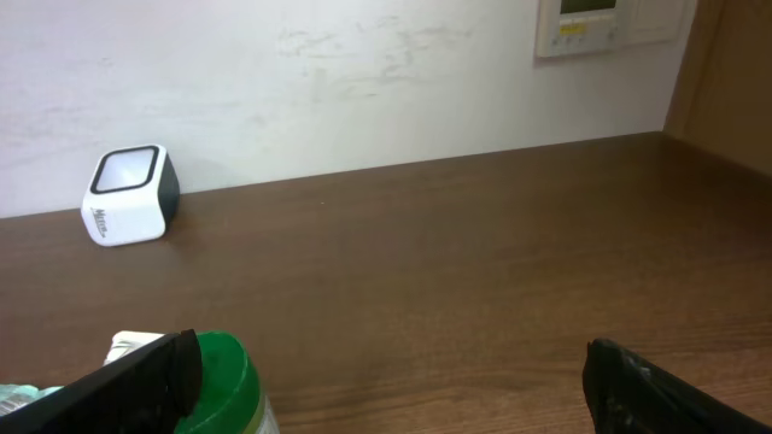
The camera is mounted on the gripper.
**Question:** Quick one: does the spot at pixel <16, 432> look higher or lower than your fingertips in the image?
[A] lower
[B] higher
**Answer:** [A] lower

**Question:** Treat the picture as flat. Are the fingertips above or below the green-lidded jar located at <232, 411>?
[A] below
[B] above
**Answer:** [B] above

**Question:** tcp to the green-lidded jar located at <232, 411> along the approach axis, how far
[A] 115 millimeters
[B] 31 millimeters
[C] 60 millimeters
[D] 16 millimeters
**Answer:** [C] 60 millimeters

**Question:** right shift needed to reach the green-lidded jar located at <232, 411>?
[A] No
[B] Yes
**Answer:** [A] No

